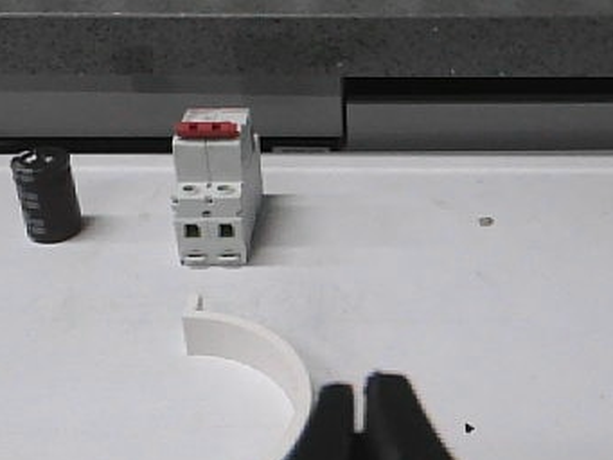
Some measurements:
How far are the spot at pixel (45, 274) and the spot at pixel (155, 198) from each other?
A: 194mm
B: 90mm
B
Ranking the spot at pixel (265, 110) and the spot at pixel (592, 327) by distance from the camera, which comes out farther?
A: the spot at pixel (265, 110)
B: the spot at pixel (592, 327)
A
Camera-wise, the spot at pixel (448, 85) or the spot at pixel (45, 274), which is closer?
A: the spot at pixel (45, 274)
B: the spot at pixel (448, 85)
A
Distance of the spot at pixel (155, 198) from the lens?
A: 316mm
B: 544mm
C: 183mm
B
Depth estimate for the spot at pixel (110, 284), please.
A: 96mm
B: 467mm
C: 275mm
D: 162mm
B
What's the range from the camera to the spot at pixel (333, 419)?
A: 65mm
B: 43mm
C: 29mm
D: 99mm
D
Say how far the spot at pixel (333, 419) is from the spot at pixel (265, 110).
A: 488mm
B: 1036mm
A
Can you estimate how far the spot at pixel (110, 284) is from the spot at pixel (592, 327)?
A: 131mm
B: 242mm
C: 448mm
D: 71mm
B
